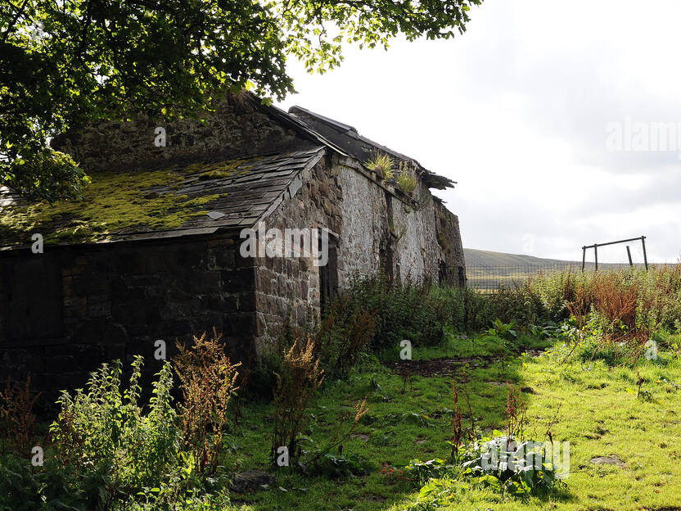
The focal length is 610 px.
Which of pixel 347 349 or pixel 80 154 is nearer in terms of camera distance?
pixel 347 349

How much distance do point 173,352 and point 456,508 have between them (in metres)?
6.05

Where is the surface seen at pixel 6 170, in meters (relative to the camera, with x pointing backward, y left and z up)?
(-10.28, 5.90, 1.50)

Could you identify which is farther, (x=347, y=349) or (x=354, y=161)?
(x=354, y=161)

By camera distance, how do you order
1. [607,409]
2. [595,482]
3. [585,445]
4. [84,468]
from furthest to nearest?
1. [607,409]
2. [585,445]
3. [595,482]
4. [84,468]

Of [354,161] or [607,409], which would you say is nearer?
[607,409]

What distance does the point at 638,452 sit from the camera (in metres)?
6.55

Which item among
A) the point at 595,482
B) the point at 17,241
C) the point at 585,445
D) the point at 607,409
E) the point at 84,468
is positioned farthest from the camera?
the point at 17,241

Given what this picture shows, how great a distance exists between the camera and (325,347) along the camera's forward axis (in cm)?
1054

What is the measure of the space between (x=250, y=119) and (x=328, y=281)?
4127mm

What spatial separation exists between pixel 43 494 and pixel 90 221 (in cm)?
797

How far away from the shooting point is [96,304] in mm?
10162

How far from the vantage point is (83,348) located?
33.2ft

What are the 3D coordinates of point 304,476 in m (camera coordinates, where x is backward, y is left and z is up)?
(-6.31, 0.38, -2.34)

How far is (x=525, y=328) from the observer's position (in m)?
15.7

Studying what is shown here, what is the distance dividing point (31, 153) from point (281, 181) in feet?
14.5

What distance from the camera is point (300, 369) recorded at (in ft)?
21.8

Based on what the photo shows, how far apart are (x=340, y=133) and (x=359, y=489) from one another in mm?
17828

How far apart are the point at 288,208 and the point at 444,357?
187 inches

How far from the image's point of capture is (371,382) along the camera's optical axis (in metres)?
10.3

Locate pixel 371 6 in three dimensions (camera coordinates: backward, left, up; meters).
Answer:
(-9.68, -0.45, 3.86)

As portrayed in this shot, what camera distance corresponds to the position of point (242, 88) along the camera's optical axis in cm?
983

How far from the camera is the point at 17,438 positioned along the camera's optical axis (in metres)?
4.86
